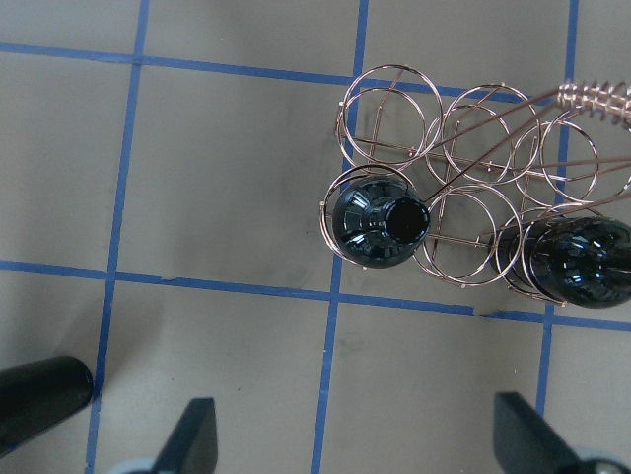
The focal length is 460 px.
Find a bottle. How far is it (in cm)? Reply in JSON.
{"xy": [380, 214], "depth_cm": 26.2}
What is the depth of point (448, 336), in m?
0.499
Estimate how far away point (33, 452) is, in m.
0.494
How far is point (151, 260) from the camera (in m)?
0.498
